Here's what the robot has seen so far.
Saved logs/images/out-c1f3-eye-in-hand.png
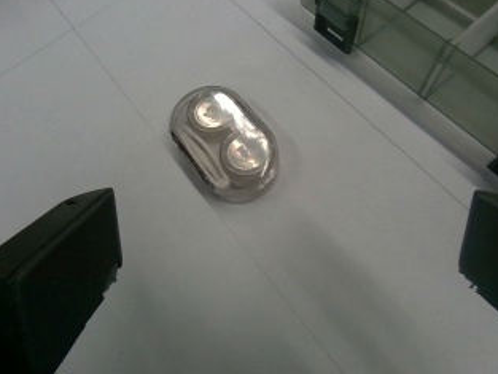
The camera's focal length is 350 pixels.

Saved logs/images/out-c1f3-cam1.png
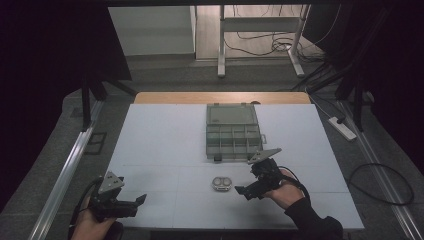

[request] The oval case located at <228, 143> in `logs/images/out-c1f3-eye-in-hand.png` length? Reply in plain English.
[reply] End to end, the oval case located at <228, 143> in `logs/images/out-c1f3-eye-in-hand.png` spans about 65 mm.
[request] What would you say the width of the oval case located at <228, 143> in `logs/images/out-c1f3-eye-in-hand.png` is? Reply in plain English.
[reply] The physical width of the oval case located at <228, 143> in `logs/images/out-c1f3-eye-in-hand.png` comes out to 40 mm.
